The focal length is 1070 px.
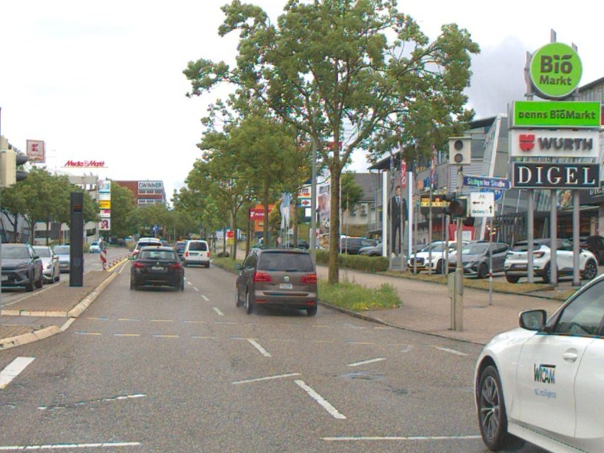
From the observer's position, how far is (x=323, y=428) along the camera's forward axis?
937cm

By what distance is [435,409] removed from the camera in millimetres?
10610

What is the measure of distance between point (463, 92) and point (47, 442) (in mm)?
28364

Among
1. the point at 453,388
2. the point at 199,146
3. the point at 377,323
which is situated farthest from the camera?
the point at 199,146

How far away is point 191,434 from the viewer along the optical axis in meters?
8.85

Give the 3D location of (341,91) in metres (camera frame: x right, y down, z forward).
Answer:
(1.29, -4.26, 35.62)

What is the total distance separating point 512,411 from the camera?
8142mm

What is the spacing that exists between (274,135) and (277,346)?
3692 centimetres

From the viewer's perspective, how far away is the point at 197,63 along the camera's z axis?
36.1 m

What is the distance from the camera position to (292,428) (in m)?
9.25

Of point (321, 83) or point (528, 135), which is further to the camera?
point (528, 135)

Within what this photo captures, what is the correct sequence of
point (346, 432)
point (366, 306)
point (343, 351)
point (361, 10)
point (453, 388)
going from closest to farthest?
point (346, 432) → point (453, 388) → point (343, 351) → point (366, 306) → point (361, 10)

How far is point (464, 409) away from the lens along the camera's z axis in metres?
10.8

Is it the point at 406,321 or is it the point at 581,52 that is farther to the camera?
the point at 581,52

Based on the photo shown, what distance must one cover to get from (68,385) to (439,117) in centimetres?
2138

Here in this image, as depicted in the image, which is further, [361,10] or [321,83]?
[321,83]

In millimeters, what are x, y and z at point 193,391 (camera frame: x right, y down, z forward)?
(-1163, 1699, 11430)

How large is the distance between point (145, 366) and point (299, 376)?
205 centimetres

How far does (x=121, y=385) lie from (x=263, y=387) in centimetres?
160

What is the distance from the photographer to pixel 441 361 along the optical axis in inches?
631

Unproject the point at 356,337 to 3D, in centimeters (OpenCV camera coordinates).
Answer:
(102, 201, 2031)

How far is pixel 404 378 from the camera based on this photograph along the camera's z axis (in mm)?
13204

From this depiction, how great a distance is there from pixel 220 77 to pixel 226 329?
52.3 feet
